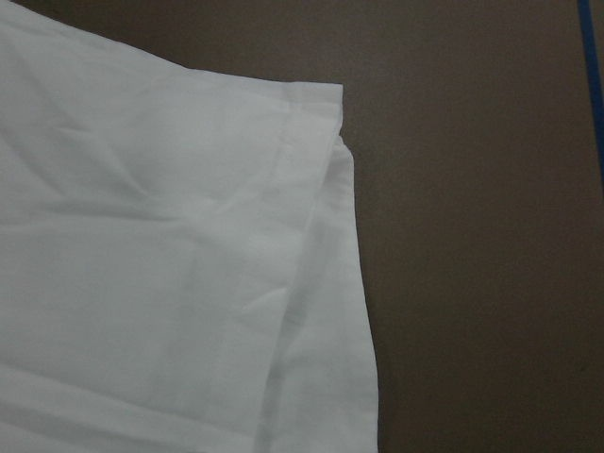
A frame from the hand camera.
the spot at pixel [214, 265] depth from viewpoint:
19.6 cm
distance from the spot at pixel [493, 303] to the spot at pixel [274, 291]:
11.8 cm
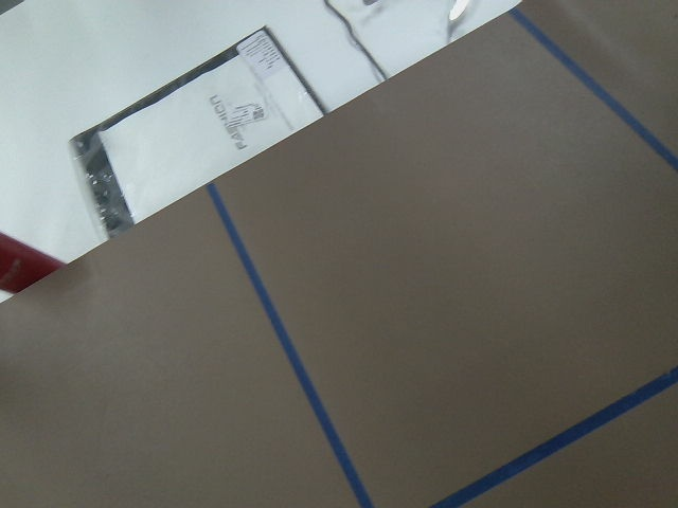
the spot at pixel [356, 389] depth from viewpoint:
44.2 cm
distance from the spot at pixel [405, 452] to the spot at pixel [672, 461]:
20.2 cm
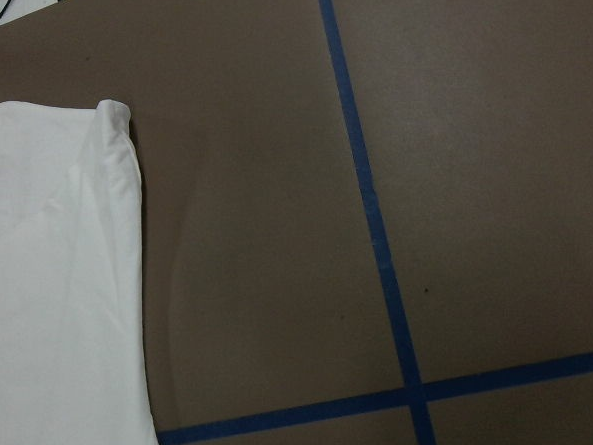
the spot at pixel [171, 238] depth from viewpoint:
34.0 cm
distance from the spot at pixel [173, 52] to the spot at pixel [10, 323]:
25.0 cm
